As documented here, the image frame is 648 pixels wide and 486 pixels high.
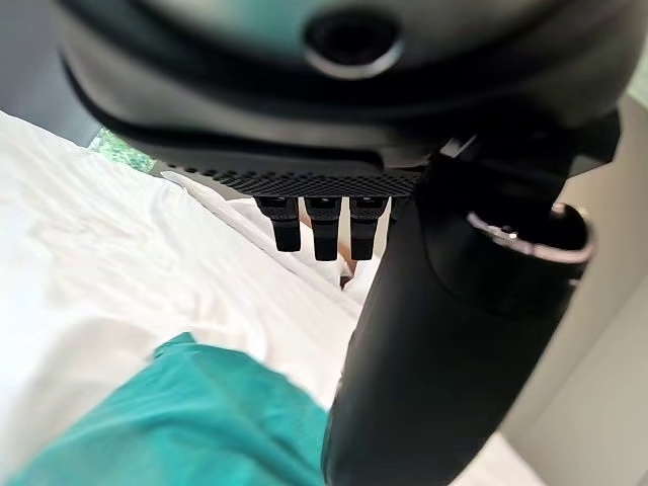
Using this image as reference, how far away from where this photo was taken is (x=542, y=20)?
41 millimetres

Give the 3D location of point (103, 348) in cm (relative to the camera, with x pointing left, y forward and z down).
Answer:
(17.5, 22.9, 7.0)

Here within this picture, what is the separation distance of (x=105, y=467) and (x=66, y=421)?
6.6 cm

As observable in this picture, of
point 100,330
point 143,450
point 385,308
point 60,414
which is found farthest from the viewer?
point 100,330

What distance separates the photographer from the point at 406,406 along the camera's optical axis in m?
0.065

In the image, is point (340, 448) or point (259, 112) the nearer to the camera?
point (259, 112)

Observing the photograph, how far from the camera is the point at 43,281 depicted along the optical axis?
0.804 feet

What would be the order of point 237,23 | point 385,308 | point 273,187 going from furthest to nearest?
point 273,187 → point 385,308 → point 237,23

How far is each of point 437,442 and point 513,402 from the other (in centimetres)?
1.9

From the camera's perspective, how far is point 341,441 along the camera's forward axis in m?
0.077

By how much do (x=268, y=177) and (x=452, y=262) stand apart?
4.7 cm

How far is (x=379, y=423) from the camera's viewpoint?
69mm

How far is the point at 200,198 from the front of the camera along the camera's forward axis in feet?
3.061

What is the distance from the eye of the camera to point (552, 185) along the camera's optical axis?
56mm

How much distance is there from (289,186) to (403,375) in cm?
5.5

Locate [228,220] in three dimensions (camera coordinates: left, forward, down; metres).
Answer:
(0.336, 0.936, -0.106)

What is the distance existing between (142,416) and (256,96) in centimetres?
16.6

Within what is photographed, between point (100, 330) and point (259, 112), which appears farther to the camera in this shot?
point (100, 330)

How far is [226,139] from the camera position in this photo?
57mm

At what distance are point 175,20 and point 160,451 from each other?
16.6cm

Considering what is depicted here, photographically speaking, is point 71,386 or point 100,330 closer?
point 71,386

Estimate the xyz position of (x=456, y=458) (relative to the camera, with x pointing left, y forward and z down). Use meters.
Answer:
(-0.026, 0.067, 0.044)

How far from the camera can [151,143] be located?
5.7 centimetres
